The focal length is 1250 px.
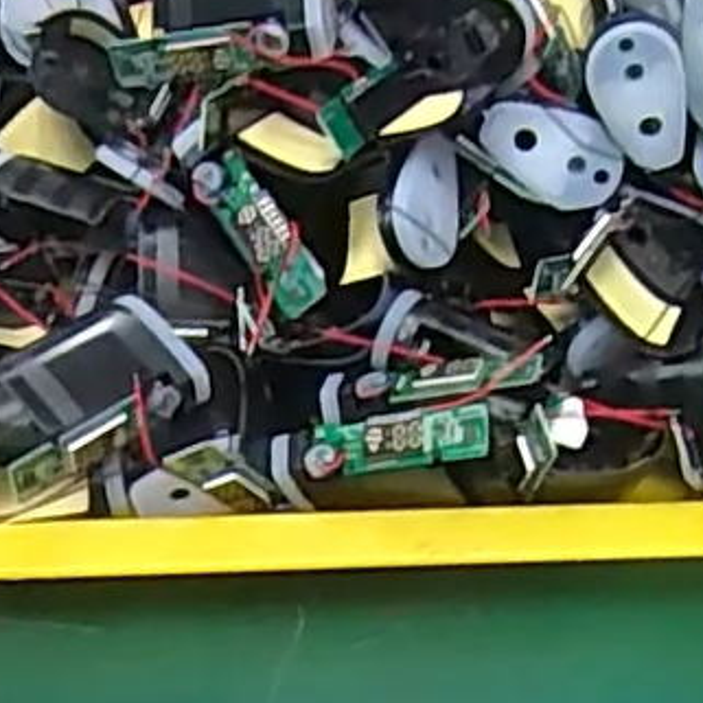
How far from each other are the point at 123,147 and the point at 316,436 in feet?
0.34

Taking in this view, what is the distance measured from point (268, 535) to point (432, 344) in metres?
0.06

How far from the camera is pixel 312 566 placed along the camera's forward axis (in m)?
0.28

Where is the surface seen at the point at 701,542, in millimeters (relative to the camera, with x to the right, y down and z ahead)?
(80, 43, 278)

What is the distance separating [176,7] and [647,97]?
115 millimetres

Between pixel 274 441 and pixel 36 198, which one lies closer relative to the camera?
pixel 274 441

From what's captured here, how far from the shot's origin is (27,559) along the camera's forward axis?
277mm

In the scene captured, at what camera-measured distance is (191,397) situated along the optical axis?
11.86 inches

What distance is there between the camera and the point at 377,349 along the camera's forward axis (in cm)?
29.7

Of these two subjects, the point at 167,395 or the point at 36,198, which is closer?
the point at 167,395

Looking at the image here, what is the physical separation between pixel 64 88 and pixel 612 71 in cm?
15.4

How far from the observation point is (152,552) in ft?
0.92

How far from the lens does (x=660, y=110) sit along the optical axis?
29.8 cm

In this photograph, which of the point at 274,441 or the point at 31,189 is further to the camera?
the point at 31,189

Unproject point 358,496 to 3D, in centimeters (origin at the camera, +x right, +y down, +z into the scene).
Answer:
(0.2, 3.3, 28.6)

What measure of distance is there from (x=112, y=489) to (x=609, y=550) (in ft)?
0.38

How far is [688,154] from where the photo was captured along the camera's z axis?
30.6 centimetres

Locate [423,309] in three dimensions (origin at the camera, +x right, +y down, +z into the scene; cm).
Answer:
(1.7, -1.0, 30.0)

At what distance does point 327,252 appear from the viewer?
1.075ft

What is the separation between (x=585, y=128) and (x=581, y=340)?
0.169ft

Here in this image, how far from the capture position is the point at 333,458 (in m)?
0.28
